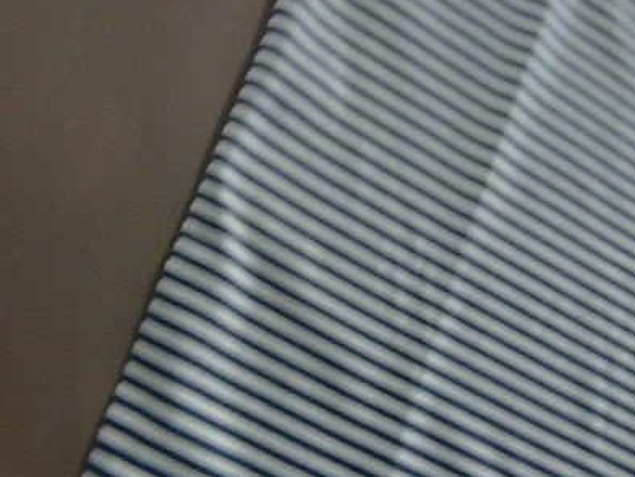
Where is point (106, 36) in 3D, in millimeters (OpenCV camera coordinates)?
(-59, -57, 216)

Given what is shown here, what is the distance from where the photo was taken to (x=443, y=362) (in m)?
0.23

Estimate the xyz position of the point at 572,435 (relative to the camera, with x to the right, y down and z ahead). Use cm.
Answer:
(8.4, 6.5, 24.6)

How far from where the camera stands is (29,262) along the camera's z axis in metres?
0.21

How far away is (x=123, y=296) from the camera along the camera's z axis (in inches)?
8.35

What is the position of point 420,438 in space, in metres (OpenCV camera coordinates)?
(0.031, 0.061, 0.229)

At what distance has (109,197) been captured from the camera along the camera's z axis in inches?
8.39

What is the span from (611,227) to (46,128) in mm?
184

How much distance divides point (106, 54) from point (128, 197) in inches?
1.60

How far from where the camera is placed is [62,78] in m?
0.21

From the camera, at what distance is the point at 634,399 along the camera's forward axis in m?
0.26

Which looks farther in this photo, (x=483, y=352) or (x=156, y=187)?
(x=483, y=352)

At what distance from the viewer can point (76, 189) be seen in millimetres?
211

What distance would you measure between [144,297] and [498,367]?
0.11 meters

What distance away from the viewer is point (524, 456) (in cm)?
23.9

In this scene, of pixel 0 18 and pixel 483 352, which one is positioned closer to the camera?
pixel 0 18

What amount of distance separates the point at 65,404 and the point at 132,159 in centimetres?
6.9

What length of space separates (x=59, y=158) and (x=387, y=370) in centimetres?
11.2

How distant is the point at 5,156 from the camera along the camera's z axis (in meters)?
0.21

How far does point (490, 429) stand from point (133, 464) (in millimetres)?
108
